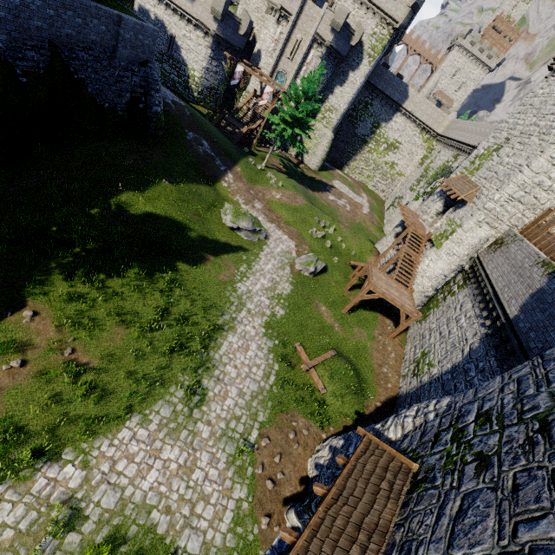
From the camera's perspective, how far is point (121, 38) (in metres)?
15.7

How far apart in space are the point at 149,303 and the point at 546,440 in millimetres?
13390

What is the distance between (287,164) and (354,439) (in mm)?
34294

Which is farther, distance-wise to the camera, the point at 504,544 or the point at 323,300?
the point at 323,300

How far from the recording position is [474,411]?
23.2 ft

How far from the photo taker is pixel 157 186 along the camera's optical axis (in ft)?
58.5

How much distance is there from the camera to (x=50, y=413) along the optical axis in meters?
8.49

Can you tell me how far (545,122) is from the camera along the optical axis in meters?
18.7

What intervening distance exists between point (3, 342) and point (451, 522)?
42.2ft

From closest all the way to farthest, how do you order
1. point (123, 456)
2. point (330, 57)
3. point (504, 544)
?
point (504, 544), point (123, 456), point (330, 57)

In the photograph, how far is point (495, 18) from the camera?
62594mm

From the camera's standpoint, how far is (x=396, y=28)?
3478 cm

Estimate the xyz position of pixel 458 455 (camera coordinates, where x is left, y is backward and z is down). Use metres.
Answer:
(-3.90, -5.98, 3.84)

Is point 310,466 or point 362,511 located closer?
point 362,511

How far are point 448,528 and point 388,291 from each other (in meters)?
15.7

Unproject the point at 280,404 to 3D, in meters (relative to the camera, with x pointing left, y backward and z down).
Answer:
(-0.14, -12.73, 5.83)

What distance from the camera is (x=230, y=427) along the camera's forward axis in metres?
10.9

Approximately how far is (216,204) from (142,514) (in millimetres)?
18996

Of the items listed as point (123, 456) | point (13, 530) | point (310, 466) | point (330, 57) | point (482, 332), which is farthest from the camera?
point (330, 57)

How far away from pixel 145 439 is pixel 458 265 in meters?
22.4

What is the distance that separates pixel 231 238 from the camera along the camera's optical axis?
20000 mm

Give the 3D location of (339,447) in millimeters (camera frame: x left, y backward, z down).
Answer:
(-2468, -11047, 6749)
